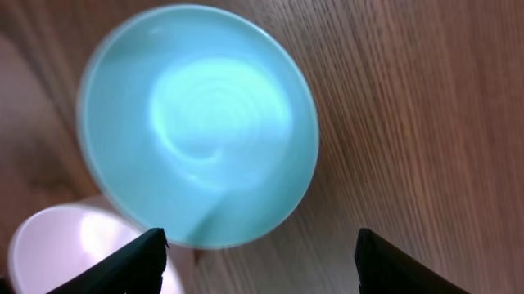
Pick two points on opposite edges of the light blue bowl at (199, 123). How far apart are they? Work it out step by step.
Actual size ≈ 16.6 cm
Edges: (88, 67), (308, 183)
Size in the image = √((308 - 88)² + (183 - 67)²) = 249 px
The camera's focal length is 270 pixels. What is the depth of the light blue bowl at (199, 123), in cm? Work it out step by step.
Depth = focal length · actual size / size in the image = 270 · 16.6 / 249 = 18.0 cm
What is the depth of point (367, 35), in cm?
15.1
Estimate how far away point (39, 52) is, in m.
0.179
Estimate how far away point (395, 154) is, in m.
0.166
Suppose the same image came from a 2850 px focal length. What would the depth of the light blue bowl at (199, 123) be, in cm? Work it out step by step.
Depth = focal length · actual size / size in the image = 2850 · 16.6 / 249 = 190.0 cm
